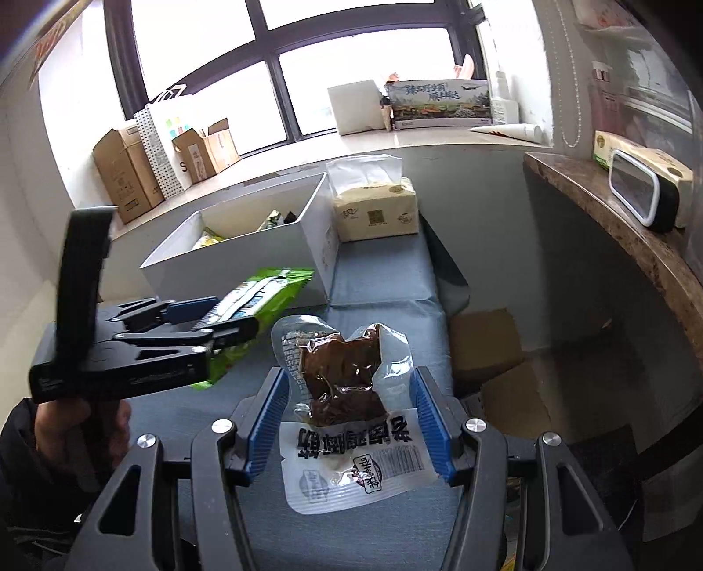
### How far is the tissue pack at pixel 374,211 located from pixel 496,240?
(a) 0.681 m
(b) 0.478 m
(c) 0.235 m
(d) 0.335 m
d

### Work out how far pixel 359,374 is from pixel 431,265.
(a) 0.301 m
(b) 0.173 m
a

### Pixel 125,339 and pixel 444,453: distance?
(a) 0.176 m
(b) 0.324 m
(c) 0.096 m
a

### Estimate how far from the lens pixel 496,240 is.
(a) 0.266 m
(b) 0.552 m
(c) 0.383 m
b

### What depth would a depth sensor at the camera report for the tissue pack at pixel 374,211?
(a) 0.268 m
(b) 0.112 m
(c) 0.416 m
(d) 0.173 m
c

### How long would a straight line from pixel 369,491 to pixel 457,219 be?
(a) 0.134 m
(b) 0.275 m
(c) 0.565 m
c

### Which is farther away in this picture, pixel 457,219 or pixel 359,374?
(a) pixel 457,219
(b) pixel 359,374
a

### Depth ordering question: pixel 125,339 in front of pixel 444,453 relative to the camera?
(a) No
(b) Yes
a

